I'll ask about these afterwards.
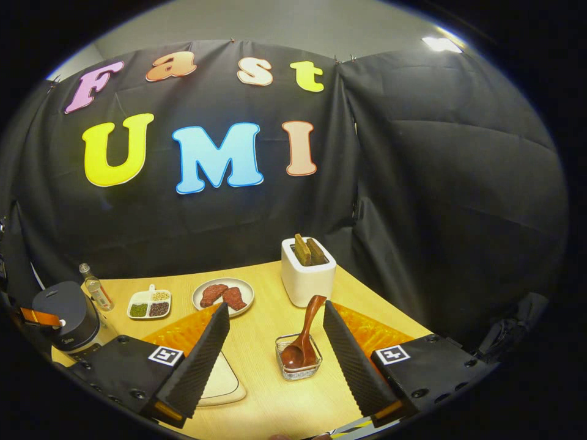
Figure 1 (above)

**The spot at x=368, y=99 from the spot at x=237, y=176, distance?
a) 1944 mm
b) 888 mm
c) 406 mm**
b)

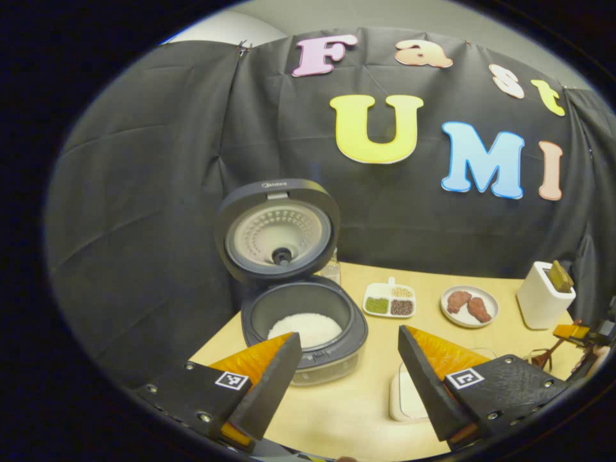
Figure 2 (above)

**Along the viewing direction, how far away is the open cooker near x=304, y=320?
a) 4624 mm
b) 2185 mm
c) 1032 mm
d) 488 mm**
d)

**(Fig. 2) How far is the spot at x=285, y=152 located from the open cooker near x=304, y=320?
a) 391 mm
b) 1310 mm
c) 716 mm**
c)

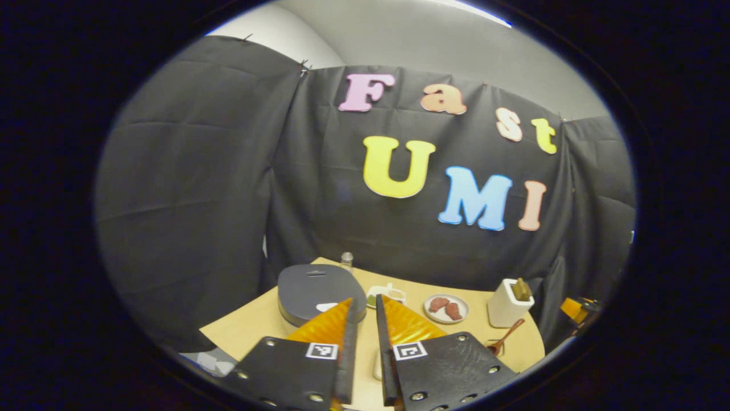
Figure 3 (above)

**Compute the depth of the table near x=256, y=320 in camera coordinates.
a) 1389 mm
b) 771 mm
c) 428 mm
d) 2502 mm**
c)

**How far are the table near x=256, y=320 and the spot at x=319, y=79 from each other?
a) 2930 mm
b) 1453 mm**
b)

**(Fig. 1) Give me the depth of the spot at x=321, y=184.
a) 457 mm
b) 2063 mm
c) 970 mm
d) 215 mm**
c)

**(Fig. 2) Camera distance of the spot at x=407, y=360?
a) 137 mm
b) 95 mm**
b)

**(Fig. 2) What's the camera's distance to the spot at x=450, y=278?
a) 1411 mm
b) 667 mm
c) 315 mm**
b)

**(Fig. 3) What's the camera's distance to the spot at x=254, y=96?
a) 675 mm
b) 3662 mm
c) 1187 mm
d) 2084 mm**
a)

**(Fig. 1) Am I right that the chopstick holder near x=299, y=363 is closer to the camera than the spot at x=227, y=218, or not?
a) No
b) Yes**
b)

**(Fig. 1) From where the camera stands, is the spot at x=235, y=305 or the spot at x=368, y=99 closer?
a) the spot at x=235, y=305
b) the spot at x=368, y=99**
a)

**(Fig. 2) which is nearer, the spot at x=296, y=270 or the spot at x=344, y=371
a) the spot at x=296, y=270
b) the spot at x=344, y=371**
b)

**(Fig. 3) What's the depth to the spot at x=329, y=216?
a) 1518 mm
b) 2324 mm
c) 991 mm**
c)

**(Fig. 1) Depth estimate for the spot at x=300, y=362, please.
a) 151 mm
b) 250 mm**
b)

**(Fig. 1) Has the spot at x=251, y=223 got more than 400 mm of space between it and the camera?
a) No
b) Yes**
b)

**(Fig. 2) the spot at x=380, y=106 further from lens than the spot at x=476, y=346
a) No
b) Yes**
b)

